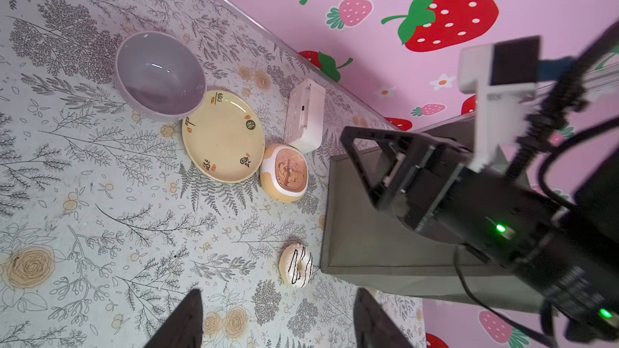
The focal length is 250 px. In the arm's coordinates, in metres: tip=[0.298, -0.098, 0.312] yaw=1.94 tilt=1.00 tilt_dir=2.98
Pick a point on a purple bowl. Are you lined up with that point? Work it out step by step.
Purple bowl: pixel (160, 83)
Where the gripper would land, going straight down: (133, 267)
Offset right in the image ~ -0.009 m (measured in the arm's xy plane; from this camera angle, the point appears right of the landing spot)
Offset up in the image ~ 0.239 m
Image right, in the arm's axes = (cos(yaw), sin(yaw)) = (cos(1.94), sin(1.94)) = (-0.361, 0.933)
Image up, in the arm's axes = (-sin(yaw), cos(yaw)) = (-0.933, -0.361)
Move = offset right * image right + offset up * image up = -0.009 * (-0.361, 0.933) + 0.239 * (-0.933, -0.361) = (-0.220, -0.095) m
Target = tip + move = (0.298, -0.098) + (-0.220, -0.095) = (0.078, -0.193) m
Length of the move = sqrt((-0.220)**2 + (-0.095)**2) = 0.240 m
Lined up (within 0.02 m)? 0.240 >= 0.02, so no
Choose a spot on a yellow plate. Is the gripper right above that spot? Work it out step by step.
Yellow plate: pixel (223, 138)
Where the gripper would land, going straight down: (133, 267)
Offset right in the image ~ 0.102 m
Offset up in the image ~ 0.187 m
Image right, in the arm's axes = (cos(yaw), sin(yaw)) = (cos(1.94), sin(1.94)) = (-0.361, 0.933)
Image up, in the arm's axes = (-sin(yaw), cos(yaw)) = (-0.933, -0.361)
Move = offset right * image right + offset up * image up = 0.102 * (-0.361, 0.933) + 0.187 * (-0.933, -0.361) = (-0.211, 0.028) m
Target = tip + move = (0.298, -0.098) + (-0.211, 0.028) = (0.087, -0.070) m
Length of the move = sqrt((-0.211)**2 + 0.028**2) = 0.213 m
Lined up (within 0.02 m)? 0.213 >= 0.02, so no
